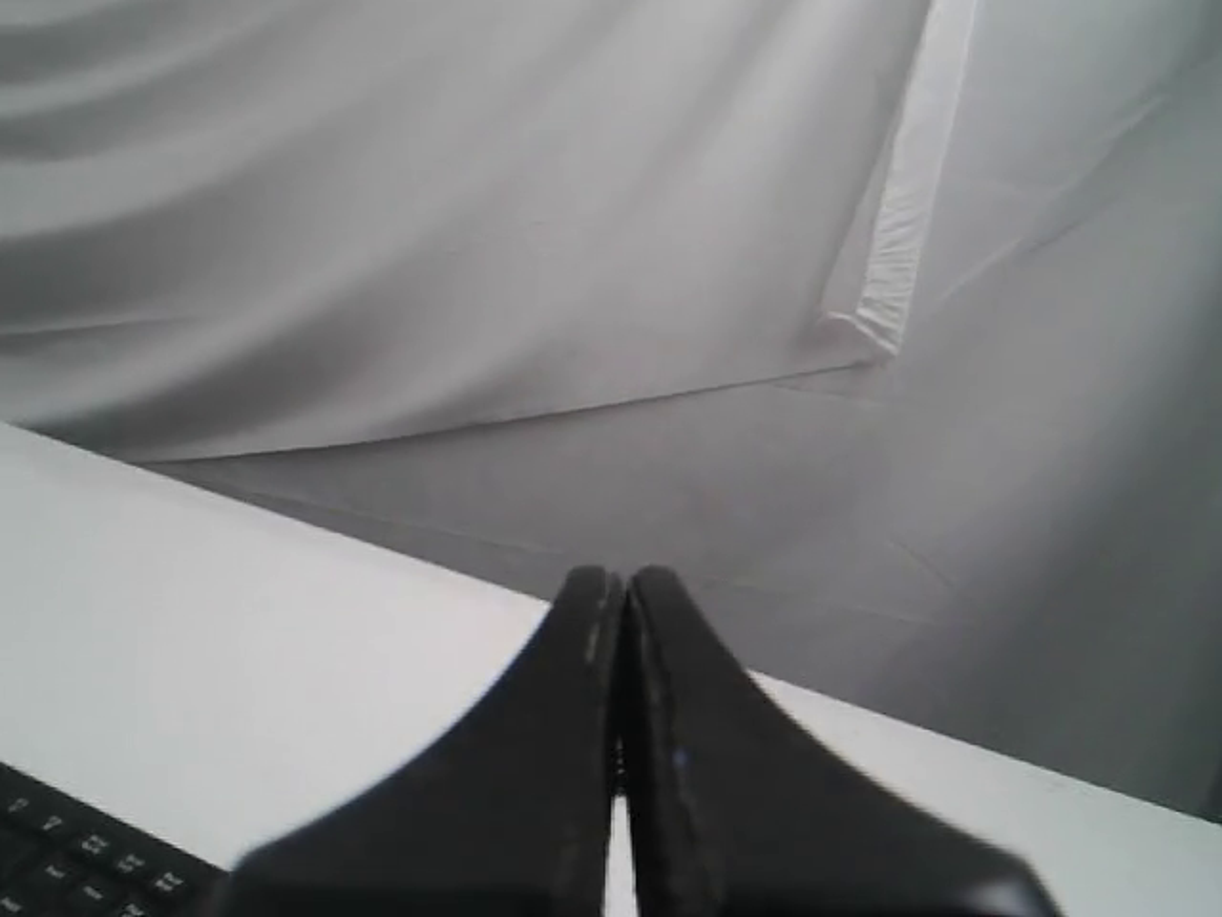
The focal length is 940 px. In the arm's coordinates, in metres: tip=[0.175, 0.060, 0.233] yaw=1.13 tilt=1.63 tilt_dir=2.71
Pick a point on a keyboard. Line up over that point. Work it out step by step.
Keyboard: pixel (73, 860)
Going straight down, the gripper lands: below the image
Offset right in the image ~ -0.165 m
Offset up in the image ~ 0.203 m
Image right, in the arm's axes = (cos(yaw), sin(yaw)) = (cos(1.13), sin(1.13)) = (0.427, 0.904)
Image up, in the arm's axes = (-sin(yaw), cos(yaw)) = (-0.904, 0.427)
Move = offset right * image right + offset up * image up = -0.165 * (0.427, 0.904) + 0.203 * (-0.904, 0.427) = (-0.254, -0.062) m
New position = tip + move = (0.175, 0.060) + (-0.254, -0.062) = (-0.079, -0.002) m
Length of the move = sqrt((-0.254)**2 + (-0.062)**2) = 0.261 m
Lined up already (within 0.02 m)? 0.261 >= 0.02, so no
